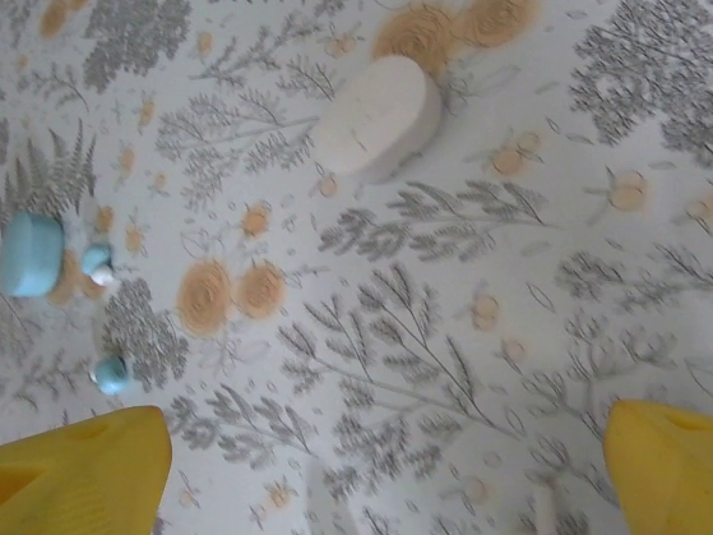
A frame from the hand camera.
Question: Distance of the pale-blue case seen at <31, 253> from the lens?
Answer: Depth: 0.333 metres.

Question: Distance of the white case seen at <378, 119> from the lens?
Answer: Depth: 0.209 metres.

Question: Is the breadth of the white case seen at <378, 119> smaller than 0.1 metres? (yes/no)
Answer: Yes.

Question: how far is the white case seen at <378, 119> from the pale-blue case seen at <31, 253> in real life
Answer: Roughly 0.272 metres in a straight line.

